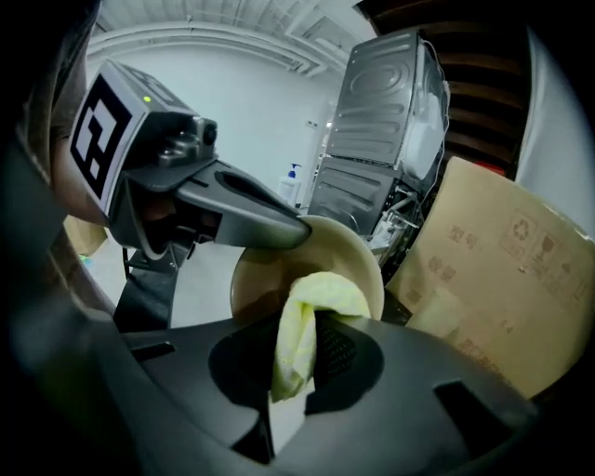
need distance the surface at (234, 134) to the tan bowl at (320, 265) 216.9 centimeters.
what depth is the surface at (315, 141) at 209.5 centimeters.
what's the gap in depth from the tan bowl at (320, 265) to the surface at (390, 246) 11.1 centimeters.
